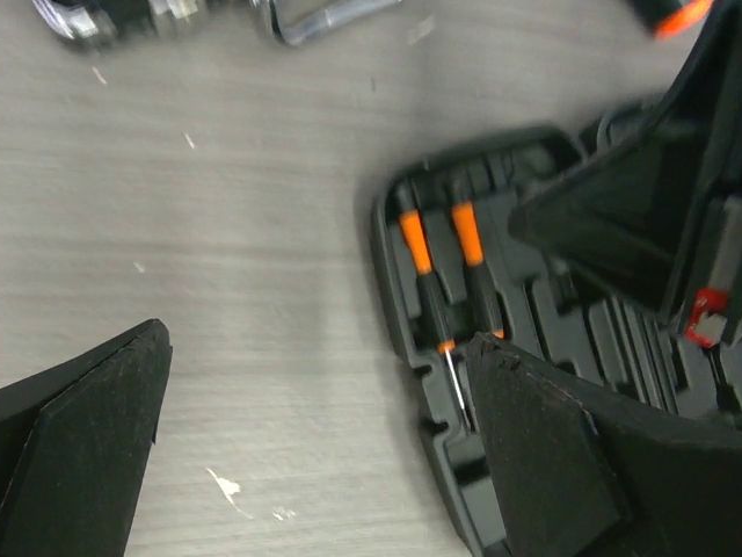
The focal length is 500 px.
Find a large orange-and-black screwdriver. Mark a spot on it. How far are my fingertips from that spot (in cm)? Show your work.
Where the fingertips would meet: pixel (317, 341), depth ≈ 14.9 cm
Large orange-and-black screwdriver: pixel (412, 225), depth ≈ 27.4 cm
Forward = object depth - fingertip depth = 27.4 - 14.9 = 12.5 cm
Right of the fingertips ≈ 4.9 cm
Down from the fingertips ≈ -4.8 cm
Distance = √(forward² + right² + down²) = √(12.5² + 4.9² + (-4.8)²) = 14.3 cm
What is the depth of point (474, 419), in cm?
28.4
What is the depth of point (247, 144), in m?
0.28
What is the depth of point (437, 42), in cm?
31.2
